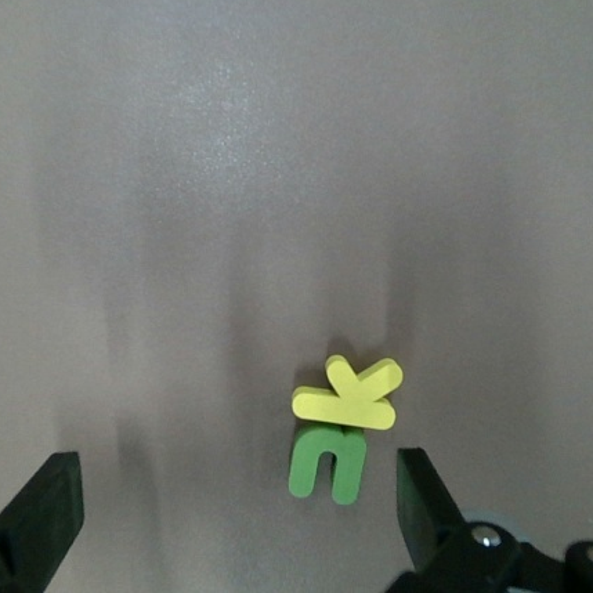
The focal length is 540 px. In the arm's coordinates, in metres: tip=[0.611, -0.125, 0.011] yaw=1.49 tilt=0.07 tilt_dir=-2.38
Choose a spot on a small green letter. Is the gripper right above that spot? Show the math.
Small green letter: pixel (317, 440)
Spot straight below the gripper: (245, 436)
Gap right in the picture ~ 0.024 m
Gap up in the picture ~ 0.002 m
Picture right, in the arm's axes = (cos(yaw), sin(yaw)) = (cos(1.49), sin(1.49)) = (0.081, 0.997)
Picture up, in the arm's axes = (-sin(yaw), cos(yaw)) = (-0.997, 0.081)
Move = gap right * picture right + gap up * picture up = 0.024 * (0.081, 0.997) + 0.002 * (-0.997, 0.081) = (0.000, 0.024) m
Goal = tip + move = (0.611, -0.125) + (0.000, 0.024) = (0.611, -0.101) m
Length of the move = sqrt(0.000**2 + 0.024**2) = 0.024 m
Lined up (within 0.02 m)? 0.024 >= 0.02, so no
